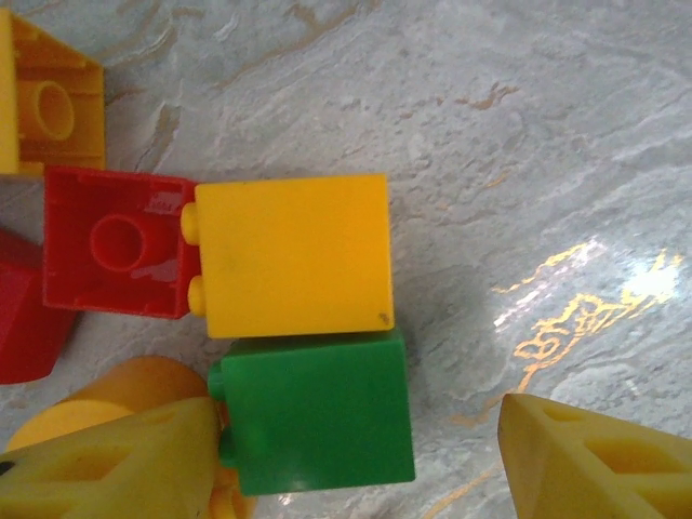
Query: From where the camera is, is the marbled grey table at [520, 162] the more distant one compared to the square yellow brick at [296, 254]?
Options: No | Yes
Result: Yes
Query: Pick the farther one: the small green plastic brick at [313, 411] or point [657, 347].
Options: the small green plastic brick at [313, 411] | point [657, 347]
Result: point [657, 347]
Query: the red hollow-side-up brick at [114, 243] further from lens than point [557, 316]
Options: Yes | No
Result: No
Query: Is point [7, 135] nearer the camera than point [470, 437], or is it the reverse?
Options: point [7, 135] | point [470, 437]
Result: point [7, 135]
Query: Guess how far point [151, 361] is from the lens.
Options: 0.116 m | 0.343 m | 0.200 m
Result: 0.116 m
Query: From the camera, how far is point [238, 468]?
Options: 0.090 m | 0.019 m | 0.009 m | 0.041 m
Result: 0.090 m
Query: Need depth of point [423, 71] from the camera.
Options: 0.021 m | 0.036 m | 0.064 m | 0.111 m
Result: 0.111 m
